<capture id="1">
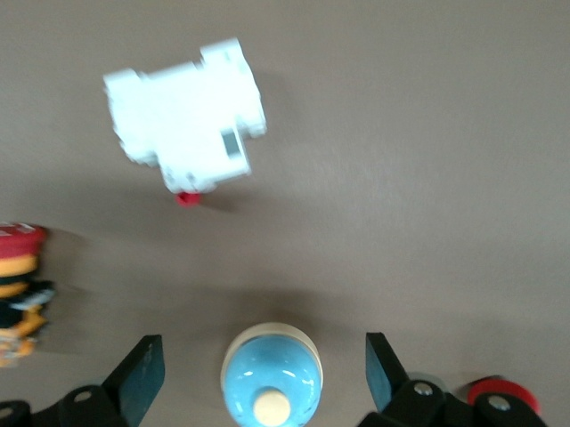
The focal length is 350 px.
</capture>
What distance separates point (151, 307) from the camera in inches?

8.6

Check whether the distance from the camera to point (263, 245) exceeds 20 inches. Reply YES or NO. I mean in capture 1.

NO

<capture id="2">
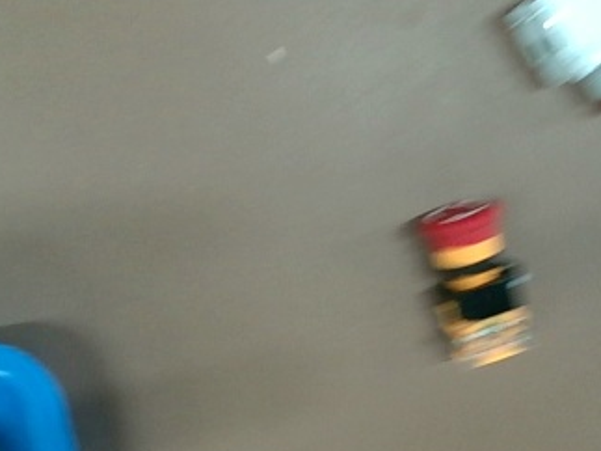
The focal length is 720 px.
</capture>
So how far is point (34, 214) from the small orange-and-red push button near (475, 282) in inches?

8.4

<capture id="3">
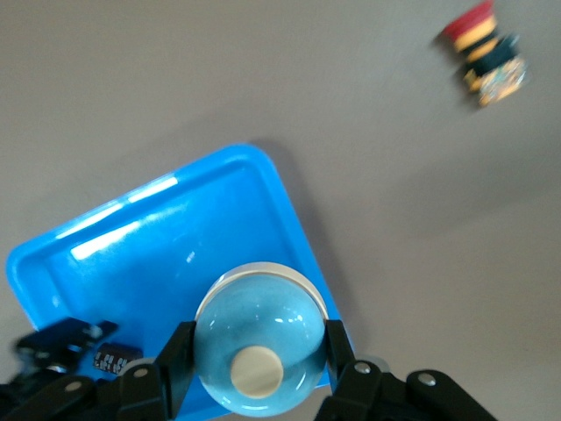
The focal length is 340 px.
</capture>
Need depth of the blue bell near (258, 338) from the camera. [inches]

5.1

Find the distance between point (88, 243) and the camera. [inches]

15.1

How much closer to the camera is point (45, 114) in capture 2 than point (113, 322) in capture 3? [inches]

2.2

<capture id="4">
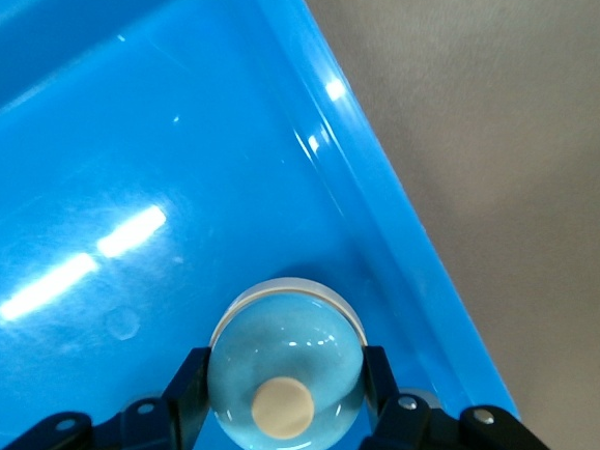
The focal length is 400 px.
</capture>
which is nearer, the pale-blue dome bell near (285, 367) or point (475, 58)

pale-blue dome bell near (285, 367)

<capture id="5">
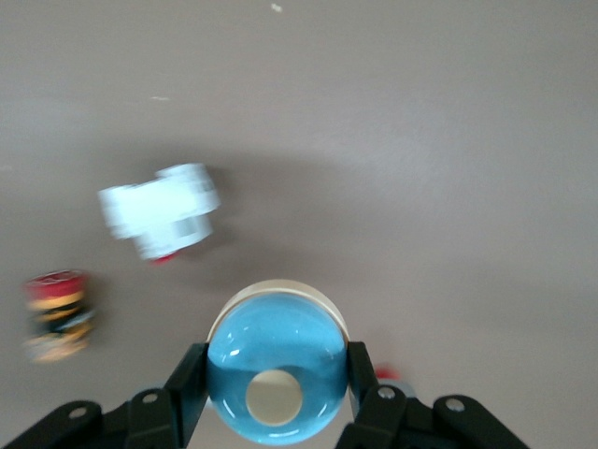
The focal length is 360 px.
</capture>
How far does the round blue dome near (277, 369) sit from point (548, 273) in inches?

12.3

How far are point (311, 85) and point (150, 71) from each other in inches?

5.6

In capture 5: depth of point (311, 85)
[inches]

12.3

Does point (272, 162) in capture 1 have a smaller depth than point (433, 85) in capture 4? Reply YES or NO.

NO

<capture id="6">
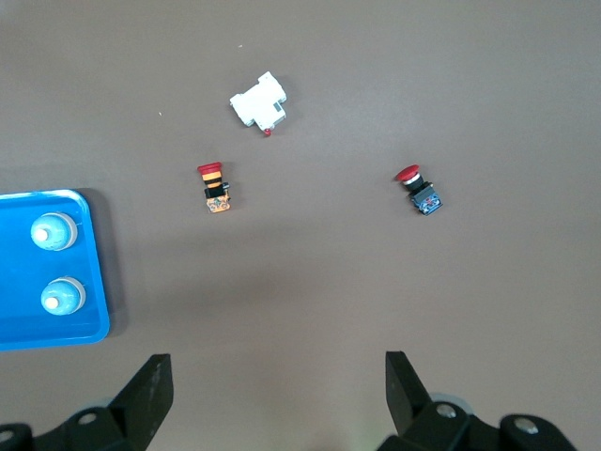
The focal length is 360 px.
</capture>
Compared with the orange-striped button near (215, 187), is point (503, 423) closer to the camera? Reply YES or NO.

YES

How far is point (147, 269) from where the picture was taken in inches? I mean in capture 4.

7.2

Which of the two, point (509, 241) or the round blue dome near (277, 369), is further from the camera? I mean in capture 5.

point (509, 241)

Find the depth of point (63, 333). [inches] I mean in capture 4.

7.5

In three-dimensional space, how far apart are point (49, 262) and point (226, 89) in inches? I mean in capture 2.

4.7

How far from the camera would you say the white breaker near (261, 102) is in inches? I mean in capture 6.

21.5

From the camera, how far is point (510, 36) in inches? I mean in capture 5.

11.8

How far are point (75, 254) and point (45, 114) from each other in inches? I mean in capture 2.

2.7

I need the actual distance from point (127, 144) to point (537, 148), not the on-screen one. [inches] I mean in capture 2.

8.2

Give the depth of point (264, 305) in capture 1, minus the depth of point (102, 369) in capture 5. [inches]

-5.6

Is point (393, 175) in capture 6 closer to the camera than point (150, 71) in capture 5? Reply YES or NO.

NO

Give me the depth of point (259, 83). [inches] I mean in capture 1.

8.4

